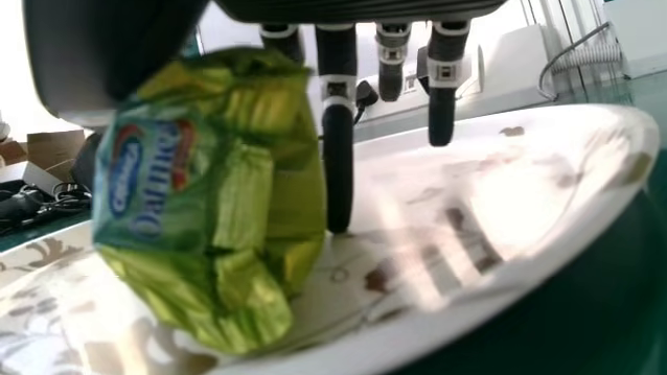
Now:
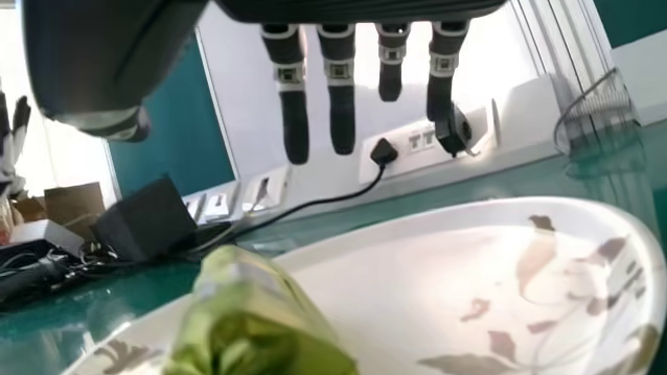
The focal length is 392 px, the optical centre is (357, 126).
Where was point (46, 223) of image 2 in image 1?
[25, 164]
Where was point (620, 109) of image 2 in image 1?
[610, 62]
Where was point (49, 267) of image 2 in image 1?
[21, 201]
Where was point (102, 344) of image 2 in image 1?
[37, 240]
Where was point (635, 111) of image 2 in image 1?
[625, 64]
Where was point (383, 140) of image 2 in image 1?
[364, 82]
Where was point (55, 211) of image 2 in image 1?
[38, 156]
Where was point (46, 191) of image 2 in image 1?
[29, 136]
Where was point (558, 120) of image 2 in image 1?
[545, 67]
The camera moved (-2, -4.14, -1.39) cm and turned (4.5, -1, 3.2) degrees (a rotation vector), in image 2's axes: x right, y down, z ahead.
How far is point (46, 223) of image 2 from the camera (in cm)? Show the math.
Match in image 1: (25, 164)
Lens distortion: too large to triangulate
Depth by eye ≈ 75.4 cm
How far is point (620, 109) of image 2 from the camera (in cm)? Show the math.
Match in image 1: (610, 62)
Lens distortion: too large to triangulate
Depth by eye ≈ 44.6 cm
